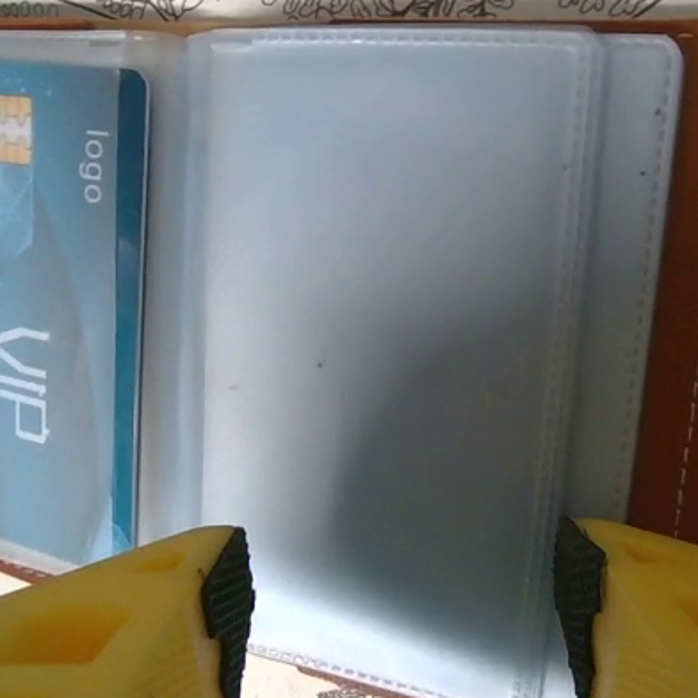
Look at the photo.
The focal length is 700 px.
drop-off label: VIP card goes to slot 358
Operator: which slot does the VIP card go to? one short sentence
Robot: The VIP card goes to slot 358.
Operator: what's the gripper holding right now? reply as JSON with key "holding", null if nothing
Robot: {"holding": null}
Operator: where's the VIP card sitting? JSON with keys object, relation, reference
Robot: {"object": "VIP card", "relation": "in", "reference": "clear plastic sleeve"}
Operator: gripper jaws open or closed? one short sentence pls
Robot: The gripper is open.
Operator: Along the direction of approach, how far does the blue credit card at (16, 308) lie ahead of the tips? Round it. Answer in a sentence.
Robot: Ignoring sideways offset, the blue credit card at (16, 308) is ahead of the fingertips along the tool axis by 4 centimeters.
